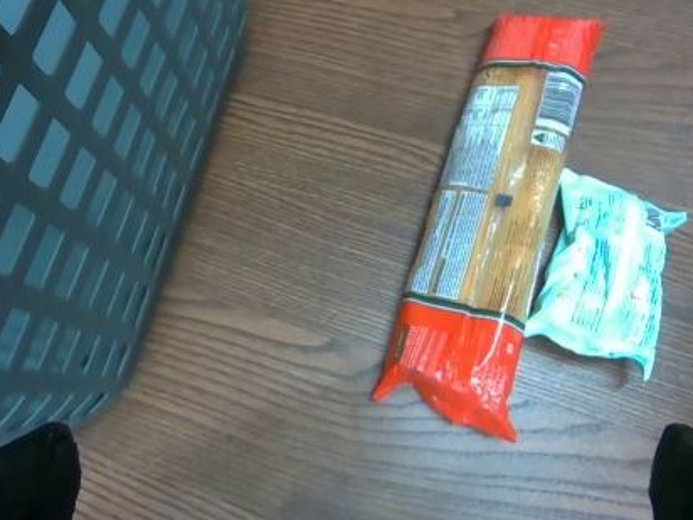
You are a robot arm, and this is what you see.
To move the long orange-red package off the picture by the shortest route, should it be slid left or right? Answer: right
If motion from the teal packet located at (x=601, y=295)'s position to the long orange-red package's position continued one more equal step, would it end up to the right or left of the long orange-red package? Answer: left
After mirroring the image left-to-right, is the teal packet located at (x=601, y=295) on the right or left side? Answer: left
